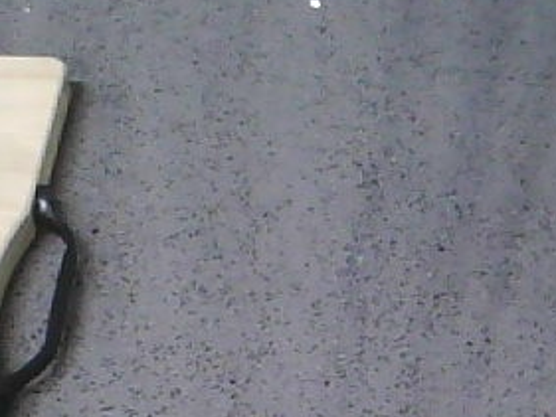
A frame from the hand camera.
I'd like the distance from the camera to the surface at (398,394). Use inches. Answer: 14 inches.
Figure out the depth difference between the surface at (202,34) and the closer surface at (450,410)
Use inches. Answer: 6 inches.
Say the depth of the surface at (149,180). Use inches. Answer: 17 inches.
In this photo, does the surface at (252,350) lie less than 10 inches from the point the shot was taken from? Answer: No.
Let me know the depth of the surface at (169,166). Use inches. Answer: 17 inches.
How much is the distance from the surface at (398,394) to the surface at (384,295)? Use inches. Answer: 2 inches.
